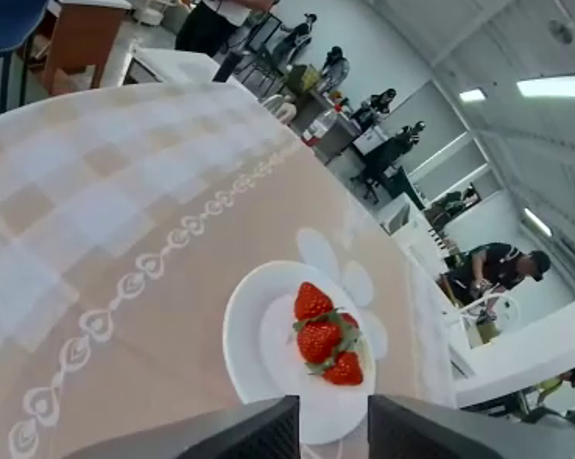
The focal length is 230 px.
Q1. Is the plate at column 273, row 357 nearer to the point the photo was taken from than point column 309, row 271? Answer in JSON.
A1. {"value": true}

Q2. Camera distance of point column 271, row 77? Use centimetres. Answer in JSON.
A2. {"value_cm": 397.3}

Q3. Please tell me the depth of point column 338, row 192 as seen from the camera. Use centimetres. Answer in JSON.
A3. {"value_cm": 42.1}

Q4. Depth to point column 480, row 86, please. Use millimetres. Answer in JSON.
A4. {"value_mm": 3138}

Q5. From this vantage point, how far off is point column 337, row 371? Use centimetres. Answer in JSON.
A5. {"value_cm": 14.9}

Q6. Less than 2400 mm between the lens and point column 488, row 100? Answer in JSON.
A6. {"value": false}

